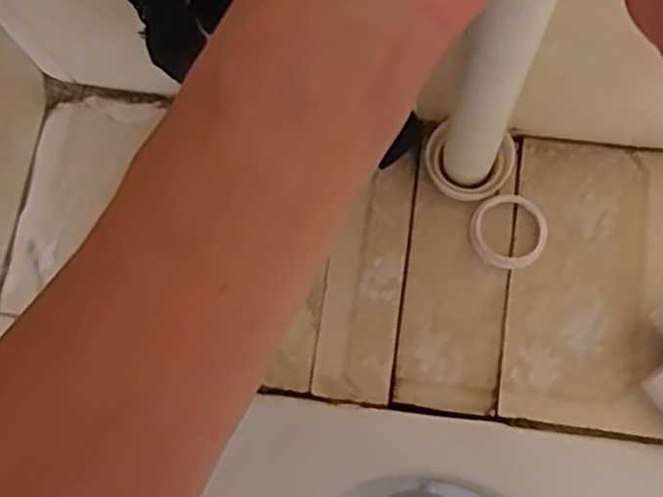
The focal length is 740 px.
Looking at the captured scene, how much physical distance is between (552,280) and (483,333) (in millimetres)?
82

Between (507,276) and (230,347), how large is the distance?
0.503 metres

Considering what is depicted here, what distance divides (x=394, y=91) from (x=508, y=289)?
514 millimetres

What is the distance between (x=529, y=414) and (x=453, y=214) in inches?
7.74

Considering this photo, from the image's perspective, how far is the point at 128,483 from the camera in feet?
0.764

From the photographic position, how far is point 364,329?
2.256ft

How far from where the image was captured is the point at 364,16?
0.183m

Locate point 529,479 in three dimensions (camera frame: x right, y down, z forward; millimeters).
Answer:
(174, 203, 647)

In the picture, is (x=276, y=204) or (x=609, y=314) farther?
(x=609, y=314)

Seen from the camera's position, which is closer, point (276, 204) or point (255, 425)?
point (276, 204)

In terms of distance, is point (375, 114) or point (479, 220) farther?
point (479, 220)

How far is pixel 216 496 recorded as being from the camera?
2.173ft

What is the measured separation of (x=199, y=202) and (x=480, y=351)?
20.21 inches

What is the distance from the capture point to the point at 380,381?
67.9cm

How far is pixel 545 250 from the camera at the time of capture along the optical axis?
2.277 feet

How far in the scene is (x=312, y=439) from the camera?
67.3 cm

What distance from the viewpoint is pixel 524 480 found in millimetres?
647

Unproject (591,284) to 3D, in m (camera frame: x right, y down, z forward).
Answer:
(0.242, 0.033, 0.680)

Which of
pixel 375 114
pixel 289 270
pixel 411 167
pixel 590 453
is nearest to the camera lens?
pixel 375 114

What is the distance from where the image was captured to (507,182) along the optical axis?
708 millimetres

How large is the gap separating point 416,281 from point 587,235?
6.64 inches

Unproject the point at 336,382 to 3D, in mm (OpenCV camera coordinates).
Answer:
(5, 122, 680)

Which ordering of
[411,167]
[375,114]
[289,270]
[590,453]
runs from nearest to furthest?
[375,114] → [289,270] → [590,453] → [411,167]
